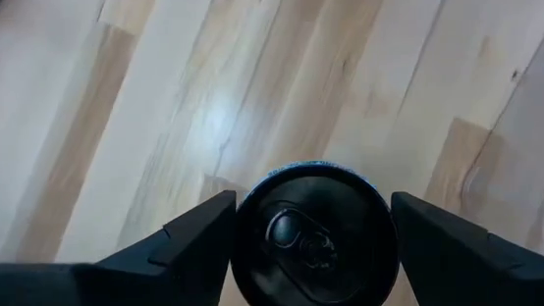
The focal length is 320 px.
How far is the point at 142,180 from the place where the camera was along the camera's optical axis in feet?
0.833

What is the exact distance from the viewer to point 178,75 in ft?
0.817

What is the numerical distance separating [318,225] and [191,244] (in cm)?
4.6

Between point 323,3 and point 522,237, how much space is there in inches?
9.44

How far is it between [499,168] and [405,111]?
0.086 meters

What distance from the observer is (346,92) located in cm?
24.2

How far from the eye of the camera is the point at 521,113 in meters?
0.235

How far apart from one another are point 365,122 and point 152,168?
17.0 centimetres

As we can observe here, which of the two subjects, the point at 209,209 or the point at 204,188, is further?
the point at 204,188

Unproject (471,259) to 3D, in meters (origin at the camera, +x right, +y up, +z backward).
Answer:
(0.042, -0.022, -0.064)

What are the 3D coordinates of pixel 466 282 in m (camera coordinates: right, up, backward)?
(0.042, -0.028, -0.066)

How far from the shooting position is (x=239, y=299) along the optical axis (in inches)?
9.96

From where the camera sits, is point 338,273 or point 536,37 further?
point 536,37

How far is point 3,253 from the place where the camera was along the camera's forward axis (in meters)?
0.263

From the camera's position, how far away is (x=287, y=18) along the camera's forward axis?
242mm

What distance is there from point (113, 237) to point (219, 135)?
118 millimetres

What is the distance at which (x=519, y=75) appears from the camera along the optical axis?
0.767 feet

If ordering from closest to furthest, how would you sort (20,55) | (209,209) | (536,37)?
(209,209) → (536,37) → (20,55)

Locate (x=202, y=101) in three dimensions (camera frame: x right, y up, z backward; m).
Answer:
(-0.053, 0.040, -0.249)

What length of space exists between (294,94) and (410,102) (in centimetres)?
9.0

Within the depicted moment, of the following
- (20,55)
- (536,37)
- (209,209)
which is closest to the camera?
(209,209)

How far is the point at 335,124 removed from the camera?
0.798ft
